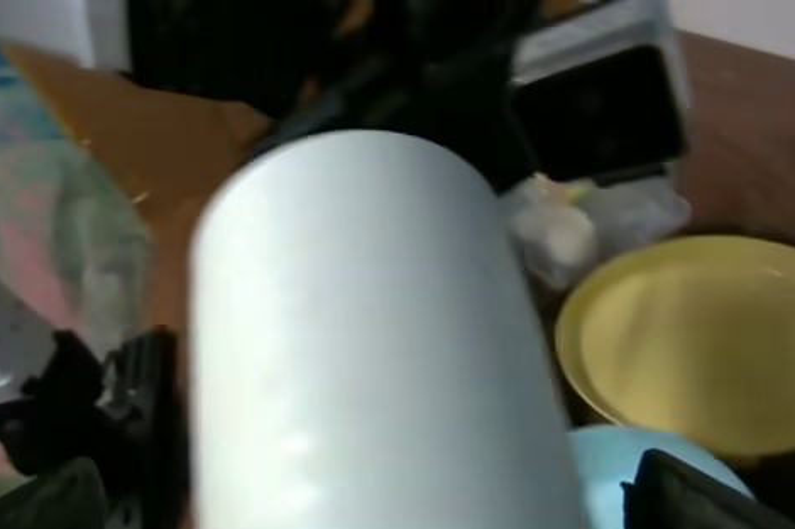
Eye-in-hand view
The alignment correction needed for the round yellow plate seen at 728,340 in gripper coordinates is 0.25 m to the right and 0.11 m down.
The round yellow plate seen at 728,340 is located 0.37 m from the end effector's fingertips.
